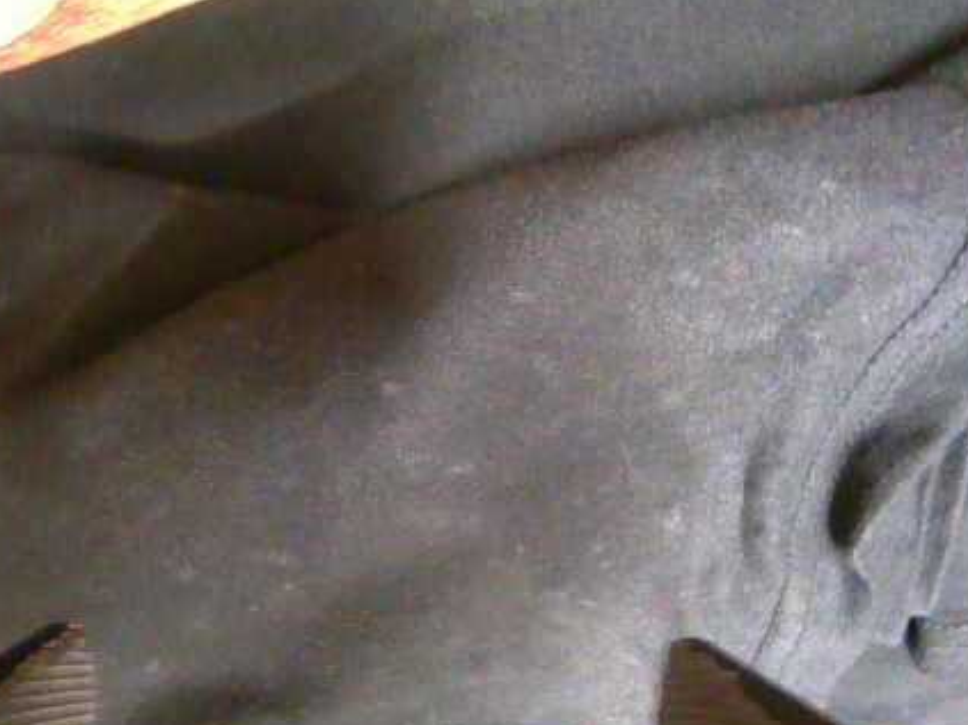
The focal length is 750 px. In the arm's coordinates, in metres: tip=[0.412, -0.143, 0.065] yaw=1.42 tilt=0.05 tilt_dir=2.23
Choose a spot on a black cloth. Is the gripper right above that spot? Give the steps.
Black cloth: at (419, 369)
Going straight down, the gripper lands at: (367, 495)
Gap right in the picture ≈ 0.009 m
Gap up in the picture ≈ 0.025 m
Picture right, in the arm's axes = (cos(yaw), sin(yaw)) = (cos(1.42), sin(1.42)) = (0.150, 0.989)
Picture up, in the arm's axes = (-sin(yaw), cos(yaw)) = (-0.989, 0.150)
Move = gap right · picture right + gap up · picture up = 0.009 · (0.150, 0.989) + 0.025 · (-0.989, 0.150) = (-0.023, 0.013) m
Goal = tip + move = (0.412, -0.143) + (-0.023, 0.013) = (0.389, -0.130) m
Distance to move = √((-0.023)² + 0.013²) = 0.026 m
Lined up (within 0.02 m)? 0.026 ≥ 0.02, so no
